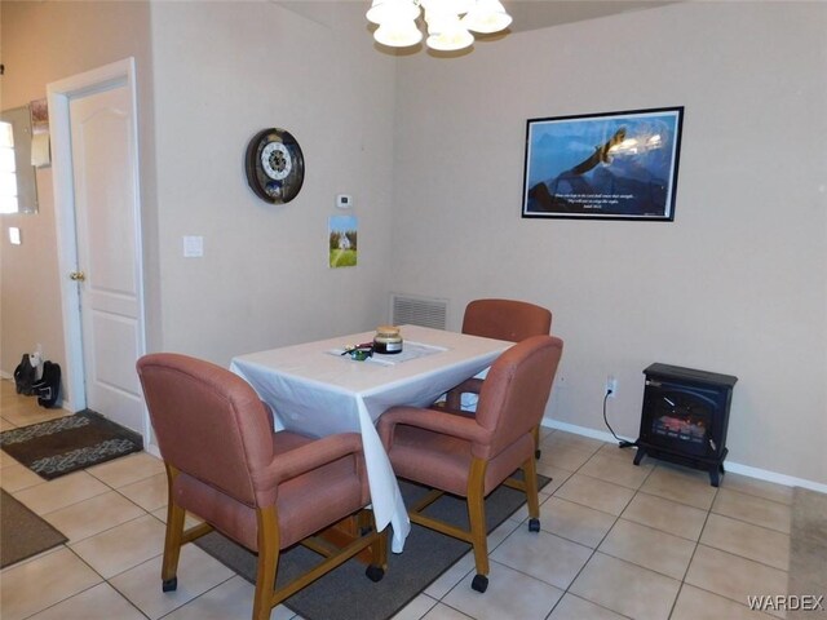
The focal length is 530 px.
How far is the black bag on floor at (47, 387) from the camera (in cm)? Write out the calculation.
Endpoints: (56, 363), (42, 406)
Physical size ≈ 33.0 cm
Size in the image = √((56 − 42)² + (406 − 363)²) = 45 px
Depth = focal length × physical size ÷ size in the image = 530 × 33.0 ÷ 45 = 388.7 cm
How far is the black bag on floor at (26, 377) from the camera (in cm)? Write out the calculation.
Endpoints: (26, 353), (26, 395)
Physical size ≈ 31.4 cm
Size in the image = 395 − 353 = 42 px
Depth = focal length × physical size ÷ size in the image = 530 × 31.4 ÷ 42 = 396.2 cm
